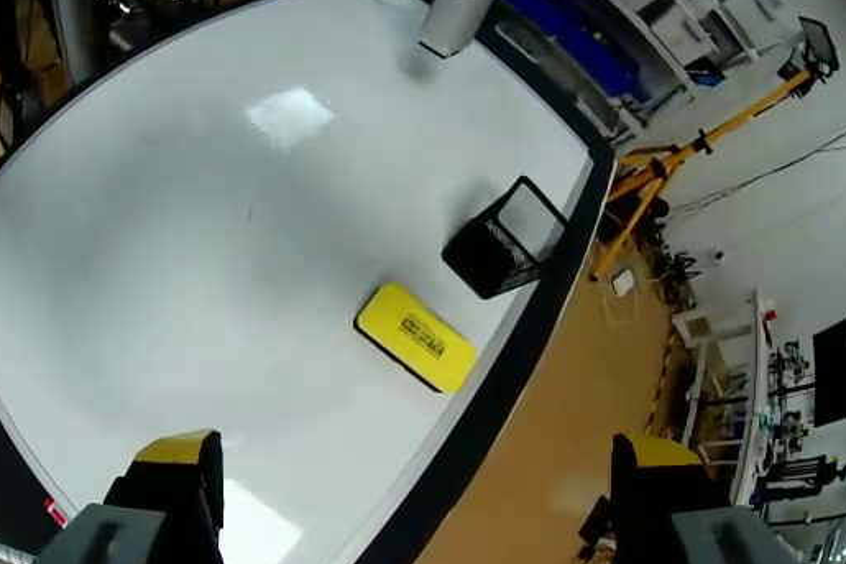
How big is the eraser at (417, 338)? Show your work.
Physical size ≈ 11.2 cm
Opposite edges: (369, 299), (466, 377)
Size in pixels = √((466 - 369)² + (377 - 299)²) = 124 px
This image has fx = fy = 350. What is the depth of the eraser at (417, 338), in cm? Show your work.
Depth = focal length · physical size / size in pixels = 350 · 11.2 / 124 = 31.6 cm
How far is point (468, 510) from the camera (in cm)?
108.3
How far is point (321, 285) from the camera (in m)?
0.30
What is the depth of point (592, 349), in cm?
154.4
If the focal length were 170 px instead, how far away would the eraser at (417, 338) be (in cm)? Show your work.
Depth = focal length · physical size / size in pixels = 170 · 11.2 / 124 = 15.4 cm
